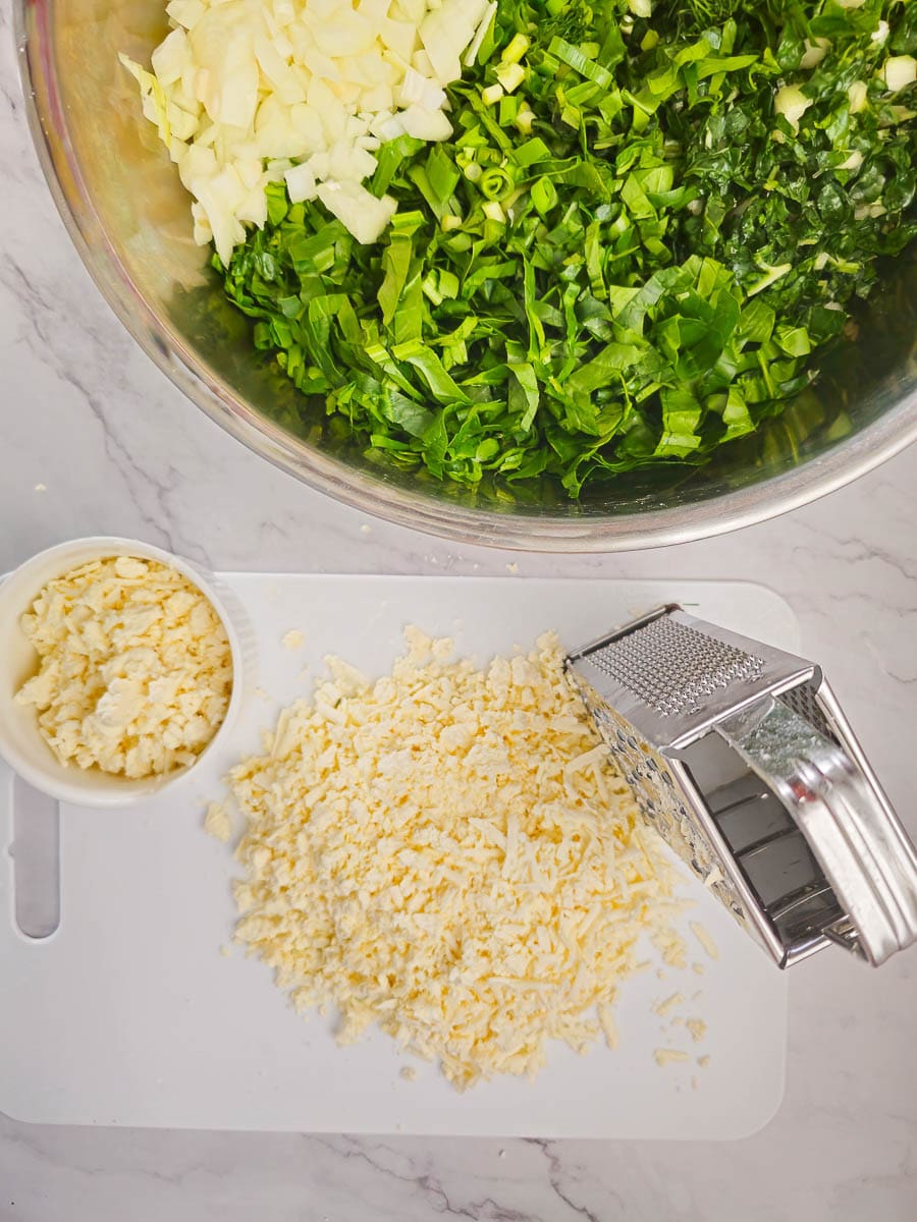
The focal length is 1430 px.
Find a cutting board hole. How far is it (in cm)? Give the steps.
Position in the image: (36, 861)
Endpoints: (27, 781), (39, 939)
Size in pixels = √((39 − 27)² + (939 − 781)²) = 158 px
Physical size ≈ 6.6 cm
Depth = focal length × physical size / size in pixels = 1430 × 6.6 / 158 = 59.7 cm
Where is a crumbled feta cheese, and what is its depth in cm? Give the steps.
Position in the image: (450, 861)
Endpoints: (285, 710), (615, 1029)
Size in pixels = √((615 − 285)² + (1029 − 710)²) = 459 px
Physical size ≈ 18.2 cm
Depth = focal length × physical size / size in pixels = 1430 × 18.2 / 459 = 56.7 cm
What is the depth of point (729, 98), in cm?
46.4
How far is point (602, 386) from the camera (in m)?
0.48
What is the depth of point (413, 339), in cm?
47.2
